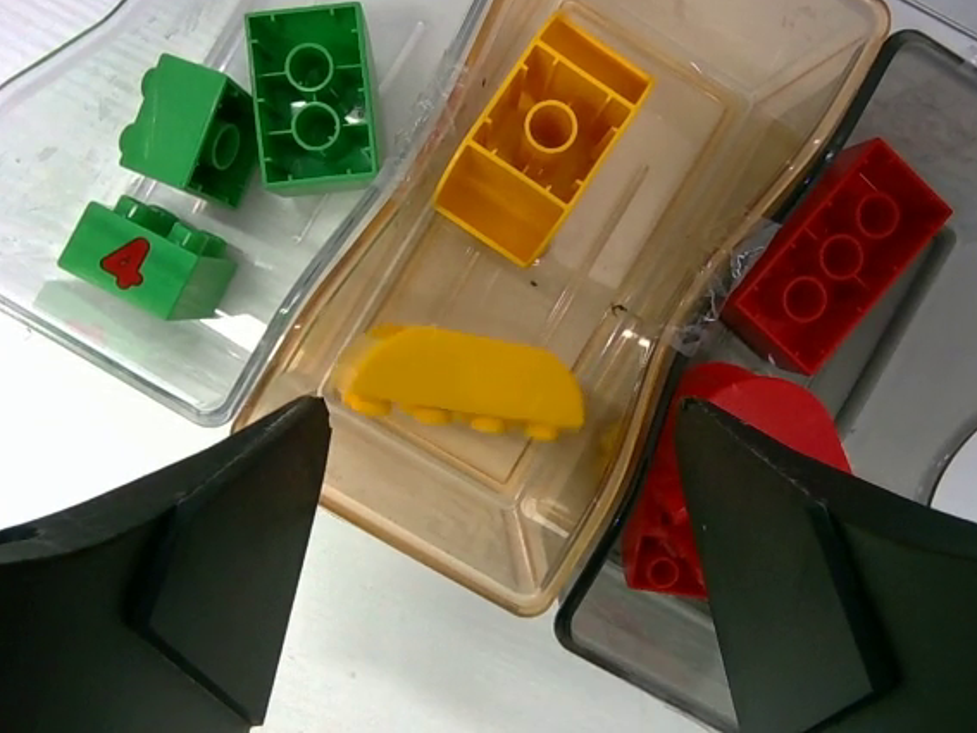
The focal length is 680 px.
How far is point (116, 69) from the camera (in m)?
0.203
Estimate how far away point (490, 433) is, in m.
0.211
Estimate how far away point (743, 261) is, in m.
0.165
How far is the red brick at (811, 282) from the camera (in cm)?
18.8
